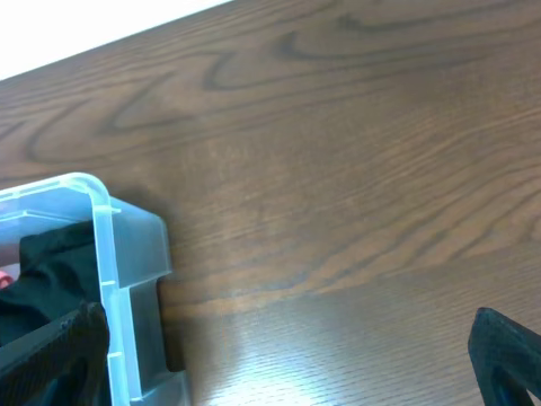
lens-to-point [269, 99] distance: 40.6cm
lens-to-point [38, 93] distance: 46.5cm
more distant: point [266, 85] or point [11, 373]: Point [266, 85]
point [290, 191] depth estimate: 38.9cm
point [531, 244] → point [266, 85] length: 31.5cm
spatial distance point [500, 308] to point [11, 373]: 38.4cm
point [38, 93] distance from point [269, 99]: 29.4cm
